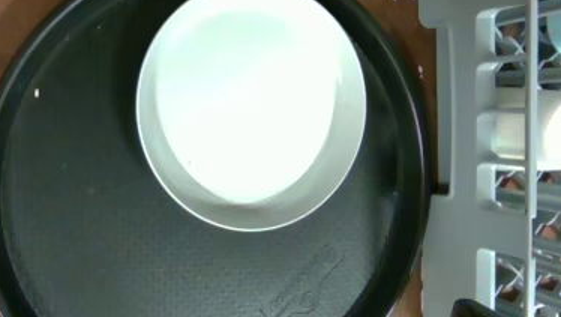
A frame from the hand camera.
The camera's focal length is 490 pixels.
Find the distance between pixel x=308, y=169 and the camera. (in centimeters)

Approx. 40.8 cm.

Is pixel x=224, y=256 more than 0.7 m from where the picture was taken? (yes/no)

No.

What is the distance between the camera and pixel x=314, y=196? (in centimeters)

Approx. 39.9 cm.

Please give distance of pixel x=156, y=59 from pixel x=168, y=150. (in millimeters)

Approx. 67 mm.

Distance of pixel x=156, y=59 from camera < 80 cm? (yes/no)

Yes.

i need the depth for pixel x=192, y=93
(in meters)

Approx. 0.359 m.

